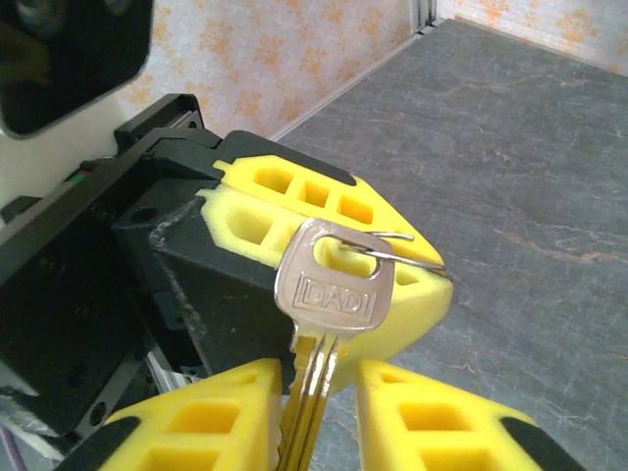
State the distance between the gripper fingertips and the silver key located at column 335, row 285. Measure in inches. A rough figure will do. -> around 1 inch
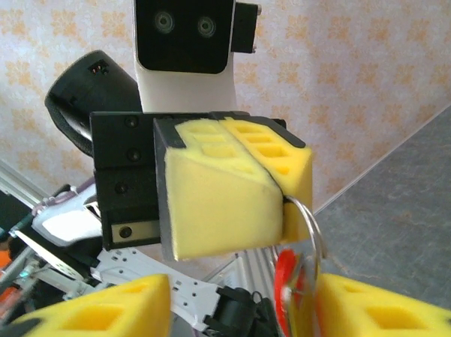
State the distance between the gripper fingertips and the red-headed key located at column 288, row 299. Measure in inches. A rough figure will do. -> around 1 inch
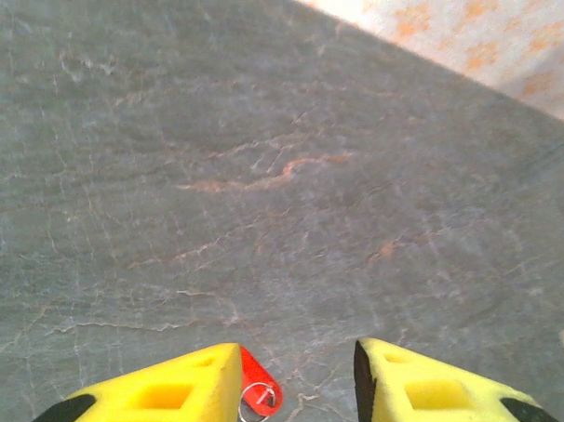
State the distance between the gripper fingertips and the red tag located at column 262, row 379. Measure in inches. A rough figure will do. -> around 6 inches
